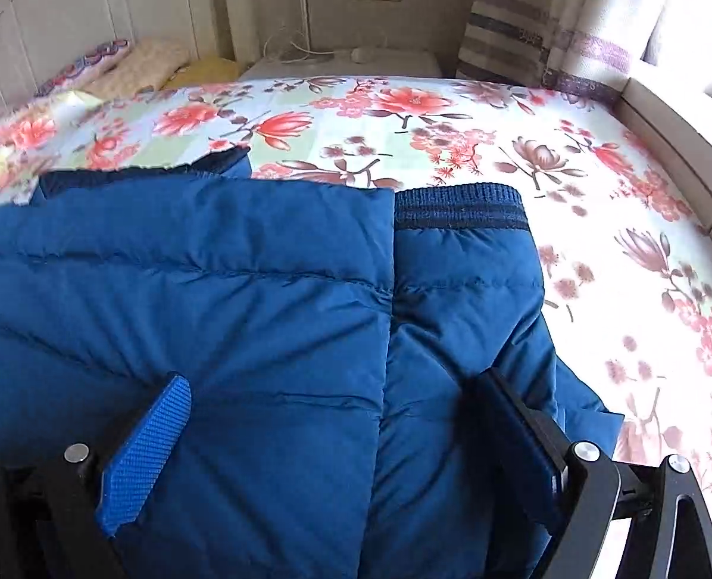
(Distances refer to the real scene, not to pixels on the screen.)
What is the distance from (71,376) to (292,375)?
83 millimetres

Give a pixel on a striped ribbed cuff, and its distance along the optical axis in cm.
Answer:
(458, 211), 13.5 cm

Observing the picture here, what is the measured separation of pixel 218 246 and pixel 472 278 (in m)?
0.09

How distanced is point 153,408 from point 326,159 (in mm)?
221

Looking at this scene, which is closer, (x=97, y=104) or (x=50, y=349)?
(x=50, y=349)

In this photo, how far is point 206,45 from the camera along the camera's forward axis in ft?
2.92

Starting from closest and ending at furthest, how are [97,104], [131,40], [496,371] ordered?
[496,371], [97,104], [131,40]

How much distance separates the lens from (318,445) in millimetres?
93

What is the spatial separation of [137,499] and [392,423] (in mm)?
72

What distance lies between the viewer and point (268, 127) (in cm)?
29.7

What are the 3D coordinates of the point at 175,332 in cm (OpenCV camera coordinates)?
(-5.8, 1.4, 10.9)

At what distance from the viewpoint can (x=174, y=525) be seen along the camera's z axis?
7.8 centimetres

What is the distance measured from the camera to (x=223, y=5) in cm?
79.5

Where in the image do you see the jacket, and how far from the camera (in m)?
[184, 313], 0.113 m

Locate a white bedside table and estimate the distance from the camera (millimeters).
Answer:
[345,62], 815 millimeters

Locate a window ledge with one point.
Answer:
(690, 152)

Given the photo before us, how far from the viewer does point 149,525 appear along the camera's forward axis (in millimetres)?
77

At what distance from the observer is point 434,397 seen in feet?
0.34

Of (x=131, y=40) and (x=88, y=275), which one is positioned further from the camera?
(x=131, y=40)

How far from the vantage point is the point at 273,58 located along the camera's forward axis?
87.9 cm

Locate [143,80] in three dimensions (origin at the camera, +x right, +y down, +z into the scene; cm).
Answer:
(-56.4, -56.1, 74.7)
